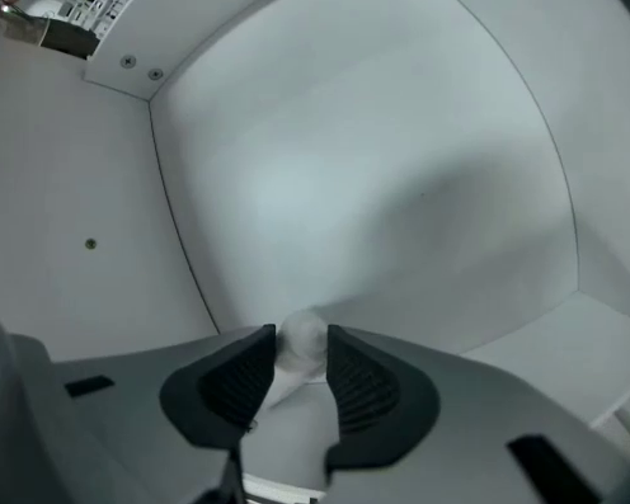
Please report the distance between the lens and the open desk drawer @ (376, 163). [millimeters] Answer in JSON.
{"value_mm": 105}
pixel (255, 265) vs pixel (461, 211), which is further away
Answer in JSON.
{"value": "pixel (255, 265)"}
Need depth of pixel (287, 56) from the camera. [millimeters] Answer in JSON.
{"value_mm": 98}
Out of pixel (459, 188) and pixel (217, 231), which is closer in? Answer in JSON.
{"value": "pixel (459, 188)"}
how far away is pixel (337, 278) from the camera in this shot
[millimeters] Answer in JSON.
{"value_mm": 126}
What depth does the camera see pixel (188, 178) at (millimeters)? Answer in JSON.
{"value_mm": 139}
